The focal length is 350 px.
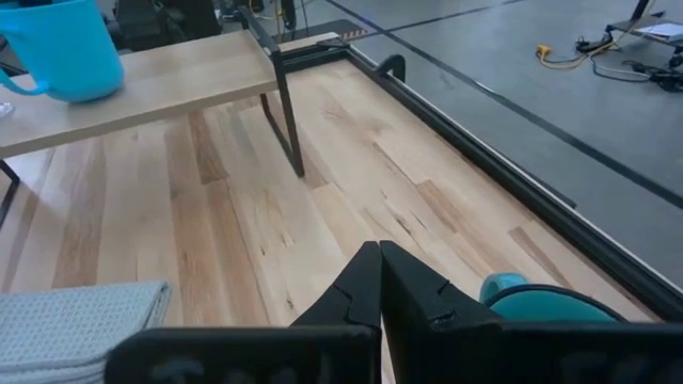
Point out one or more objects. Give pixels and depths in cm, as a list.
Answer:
- teal mug (544, 304): 23.4 cm

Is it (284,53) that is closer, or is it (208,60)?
(208,60)

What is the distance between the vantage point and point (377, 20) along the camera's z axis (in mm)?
3477

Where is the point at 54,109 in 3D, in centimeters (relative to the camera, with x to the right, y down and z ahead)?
(-31.3, -9.1, 37.2)

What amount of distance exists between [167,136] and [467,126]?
179.8cm

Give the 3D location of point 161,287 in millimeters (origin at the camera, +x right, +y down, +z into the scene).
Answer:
(-184, 96, 350)

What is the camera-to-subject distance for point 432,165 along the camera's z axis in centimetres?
48.7

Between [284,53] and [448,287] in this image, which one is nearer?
[448,287]

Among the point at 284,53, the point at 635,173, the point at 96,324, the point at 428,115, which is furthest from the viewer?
the point at 635,173

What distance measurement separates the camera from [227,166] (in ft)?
1.70

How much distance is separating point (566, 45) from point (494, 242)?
10.167 ft

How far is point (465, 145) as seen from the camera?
496 mm

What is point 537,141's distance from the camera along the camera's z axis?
1.89 meters

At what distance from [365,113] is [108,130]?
1.253ft

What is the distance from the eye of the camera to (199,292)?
1.188 feet

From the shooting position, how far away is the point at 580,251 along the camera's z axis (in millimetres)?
366

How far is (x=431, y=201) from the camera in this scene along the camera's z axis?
1.432 feet

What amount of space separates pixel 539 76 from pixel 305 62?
2.27m
